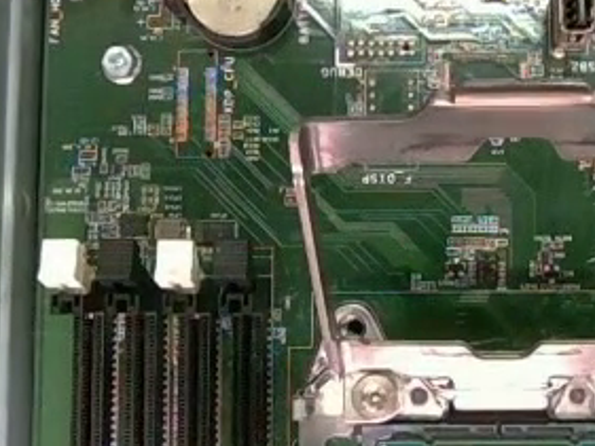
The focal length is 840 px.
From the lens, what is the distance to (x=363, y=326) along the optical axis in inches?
6.41

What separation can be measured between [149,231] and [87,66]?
36mm

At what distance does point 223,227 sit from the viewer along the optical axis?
0.168 metres

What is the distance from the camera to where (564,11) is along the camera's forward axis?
150 millimetres

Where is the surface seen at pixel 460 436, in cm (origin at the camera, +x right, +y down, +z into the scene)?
(3.0, 4.0, 15.3)

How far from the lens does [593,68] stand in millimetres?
157

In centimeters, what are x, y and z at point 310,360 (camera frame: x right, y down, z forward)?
(0.3, 2.6, 16.3)

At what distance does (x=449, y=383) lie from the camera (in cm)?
15.1

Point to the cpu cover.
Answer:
[524,113]

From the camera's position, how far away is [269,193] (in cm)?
16.8

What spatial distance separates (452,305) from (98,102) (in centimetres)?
8.1

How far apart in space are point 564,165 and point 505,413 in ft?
0.161

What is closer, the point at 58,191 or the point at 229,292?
the point at 229,292

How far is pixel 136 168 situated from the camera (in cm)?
17.3

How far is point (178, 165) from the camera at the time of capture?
171 mm

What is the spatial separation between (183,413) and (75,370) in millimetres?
22
